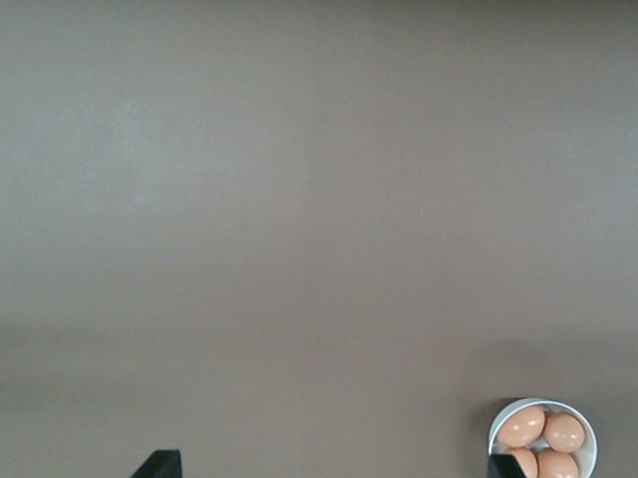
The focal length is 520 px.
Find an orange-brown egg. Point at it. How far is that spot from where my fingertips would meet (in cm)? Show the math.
Where the fingertips would meet: at (339, 465), depth ≈ 16.4 cm
Orange-brown egg: at (556, 467), depth ≈ 56.3 cm
Ahead = object depth − fingertip depth = 56.3 − 16.4 = 39.9 cm
Right of the fingertips ≈ 21.0 cm
Down from the fingertips ≈ 14.9 cm
Straight-line distance = √(ahead² + right² + down²) = √(39.9² + 21.0² + 14.9²) = 47.5 cm
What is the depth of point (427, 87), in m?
0.563
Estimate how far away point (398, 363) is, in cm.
59.5
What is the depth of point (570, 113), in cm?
56.9
